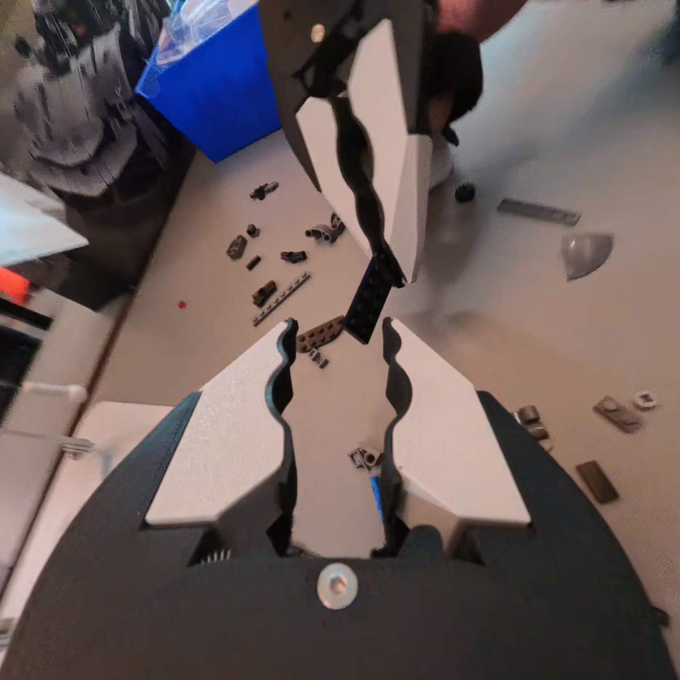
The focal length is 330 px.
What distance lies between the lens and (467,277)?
0.215 meters

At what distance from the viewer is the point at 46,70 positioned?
342 millimetres

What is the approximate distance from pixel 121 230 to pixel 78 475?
273mm

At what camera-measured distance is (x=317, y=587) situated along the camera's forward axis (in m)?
0.047

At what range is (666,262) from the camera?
16.9cm

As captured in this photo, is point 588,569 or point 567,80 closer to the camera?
point 588,569

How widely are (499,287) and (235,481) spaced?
0.623ft

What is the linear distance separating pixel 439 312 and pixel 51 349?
0.506m

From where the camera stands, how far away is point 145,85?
0.378 metres

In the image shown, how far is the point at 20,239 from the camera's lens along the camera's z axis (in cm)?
19.6

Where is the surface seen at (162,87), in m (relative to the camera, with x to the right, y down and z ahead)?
(-0.186, -0.263, 0.363)

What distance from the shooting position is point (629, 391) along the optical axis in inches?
5.97

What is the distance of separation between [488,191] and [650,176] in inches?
3.37

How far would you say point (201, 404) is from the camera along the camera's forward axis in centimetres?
8.8

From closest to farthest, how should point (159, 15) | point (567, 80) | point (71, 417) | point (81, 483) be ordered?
point (567, 80) → point (81, 483) → point (71, 417) → point (159, 15)

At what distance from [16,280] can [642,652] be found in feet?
11.433

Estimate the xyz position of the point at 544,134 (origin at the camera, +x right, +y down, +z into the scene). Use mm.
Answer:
(142, -141, 237)

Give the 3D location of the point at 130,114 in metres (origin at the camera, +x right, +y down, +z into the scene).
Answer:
(-0.251, -0.268, 0.412)

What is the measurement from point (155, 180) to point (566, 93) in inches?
17.50

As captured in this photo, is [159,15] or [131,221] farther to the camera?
[159,15]

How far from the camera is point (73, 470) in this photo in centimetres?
30.5

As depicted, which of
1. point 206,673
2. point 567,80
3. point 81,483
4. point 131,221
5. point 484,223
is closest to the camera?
point 206,673

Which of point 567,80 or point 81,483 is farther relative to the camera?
point 81,483
